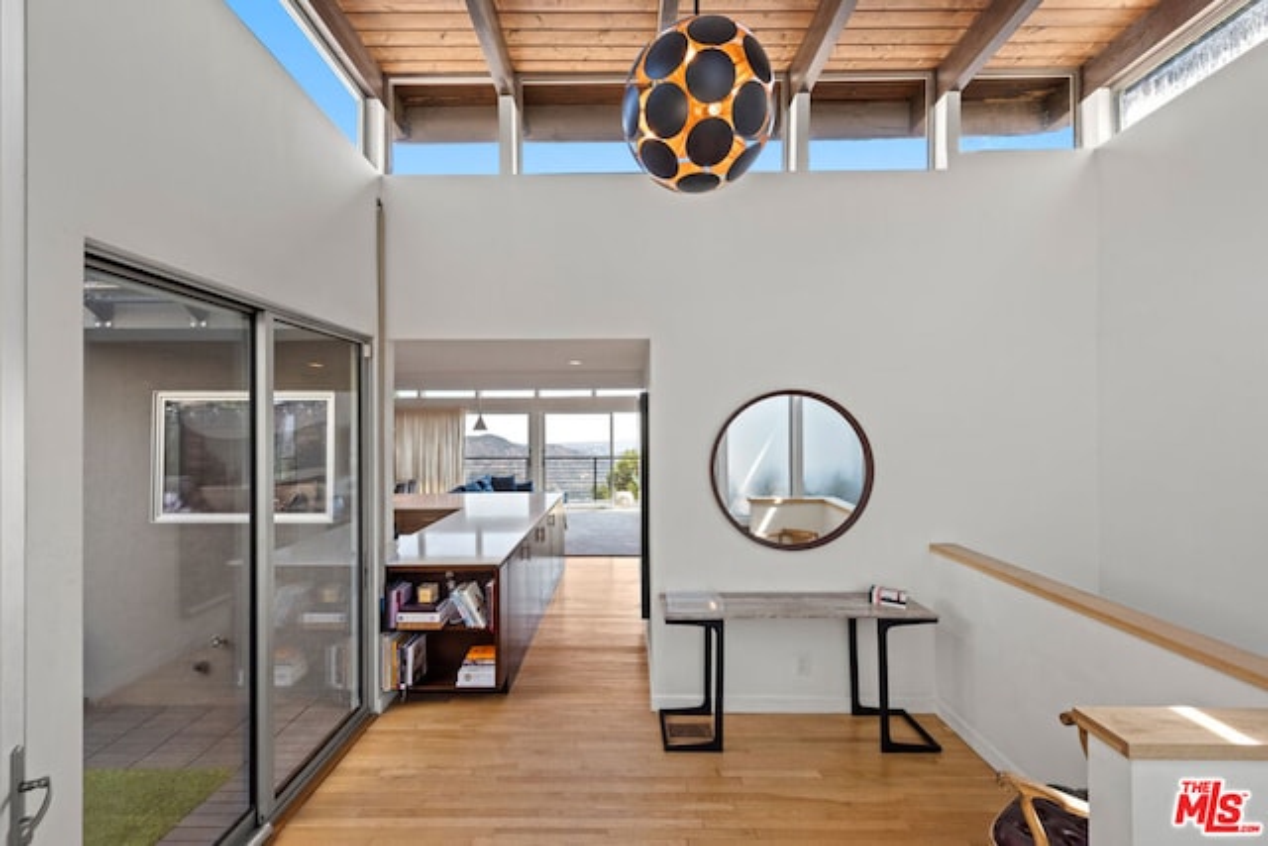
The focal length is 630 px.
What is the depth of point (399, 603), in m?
3.619
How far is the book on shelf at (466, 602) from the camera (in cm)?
367.2
